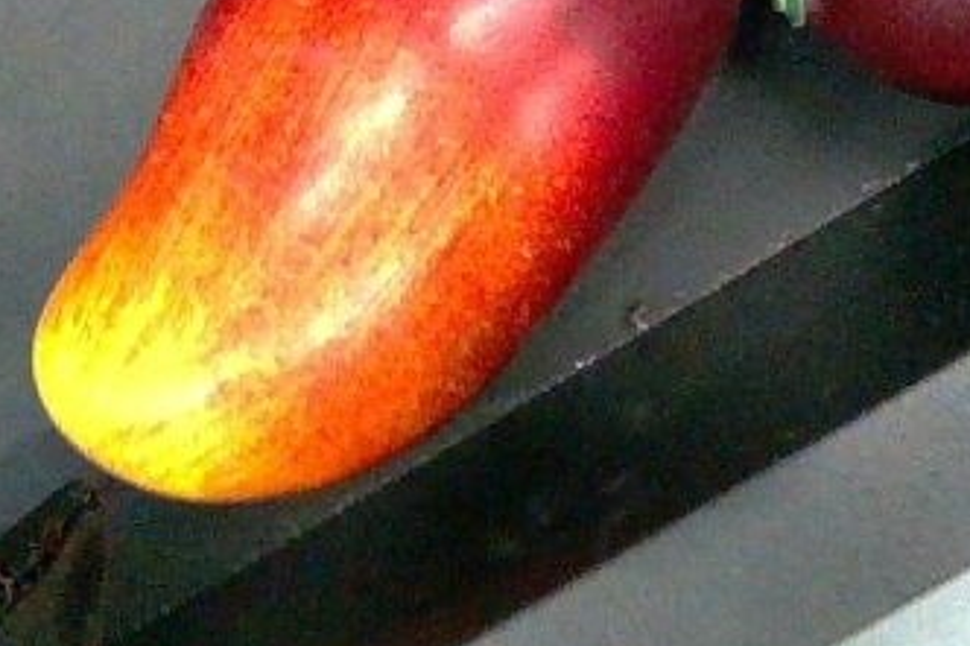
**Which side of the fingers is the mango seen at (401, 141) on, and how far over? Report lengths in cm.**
1.8 centimeters left.

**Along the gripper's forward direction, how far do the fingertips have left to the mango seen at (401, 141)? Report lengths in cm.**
Roughly 5.2 centimeters ahead of the tips.

